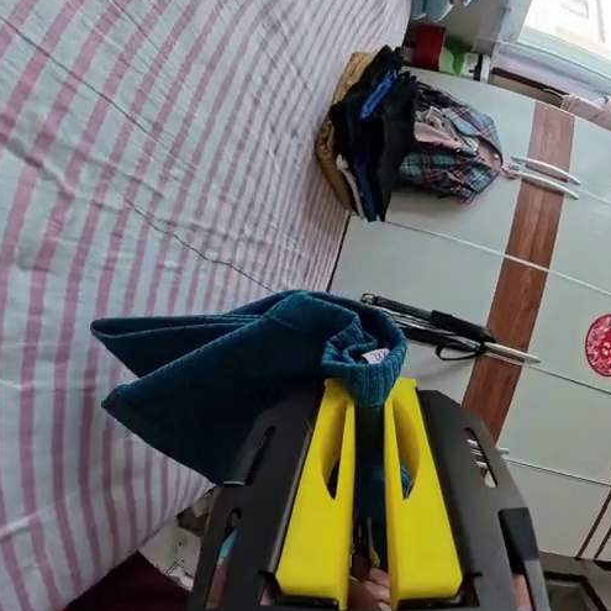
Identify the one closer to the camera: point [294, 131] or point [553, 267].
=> It looks like point [294, 131] is nearer.
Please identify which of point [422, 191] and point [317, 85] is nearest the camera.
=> Should be point [317, 85].
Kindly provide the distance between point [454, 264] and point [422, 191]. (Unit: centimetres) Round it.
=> About 42 centimetres, straight-line.
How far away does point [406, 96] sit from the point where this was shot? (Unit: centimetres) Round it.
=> Approximately 73 centimetres.
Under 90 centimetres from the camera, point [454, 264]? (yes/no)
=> no
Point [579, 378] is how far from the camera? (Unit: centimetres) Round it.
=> Its depth is about 146 centimetres.
